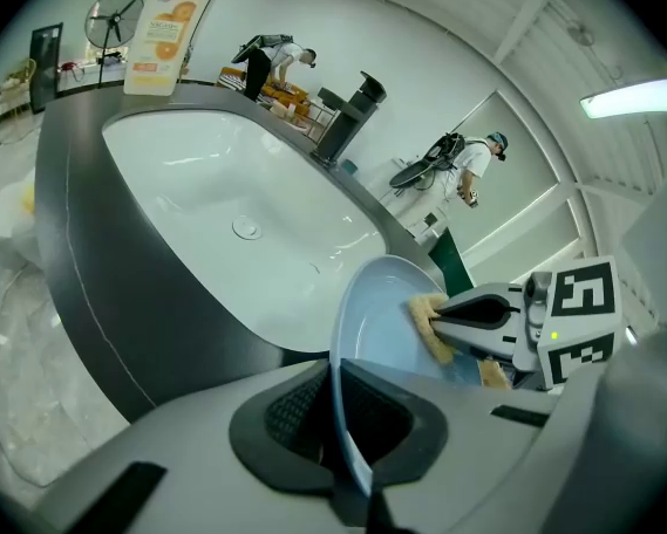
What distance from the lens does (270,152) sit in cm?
31.6

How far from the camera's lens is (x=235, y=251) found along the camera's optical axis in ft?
0.91

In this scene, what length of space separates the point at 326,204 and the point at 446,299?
0.854ft

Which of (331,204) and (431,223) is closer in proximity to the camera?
(331,204)

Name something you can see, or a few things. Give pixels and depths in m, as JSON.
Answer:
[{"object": "blue plate", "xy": [380, 320], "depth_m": 0.166}]

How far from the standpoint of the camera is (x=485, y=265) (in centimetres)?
244.8

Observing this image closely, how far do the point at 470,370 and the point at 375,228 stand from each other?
0.883 ft

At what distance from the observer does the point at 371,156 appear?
2.35 metres

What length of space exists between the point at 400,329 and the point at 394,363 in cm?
3.7

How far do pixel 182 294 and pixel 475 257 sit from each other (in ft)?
11.12

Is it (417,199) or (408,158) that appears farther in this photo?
(408,158)

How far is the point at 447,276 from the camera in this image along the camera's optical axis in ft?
6.86

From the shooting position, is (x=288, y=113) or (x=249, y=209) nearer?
(x=249, y=209)

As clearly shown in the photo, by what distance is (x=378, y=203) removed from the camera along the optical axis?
1.281ft

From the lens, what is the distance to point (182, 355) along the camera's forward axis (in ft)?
0.23

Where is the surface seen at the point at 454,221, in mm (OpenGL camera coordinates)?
(1871, 712, -2425)

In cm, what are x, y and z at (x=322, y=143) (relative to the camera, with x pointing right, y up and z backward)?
(-1.9, 24.6, -31.2)

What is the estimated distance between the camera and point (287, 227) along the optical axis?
0.35 m
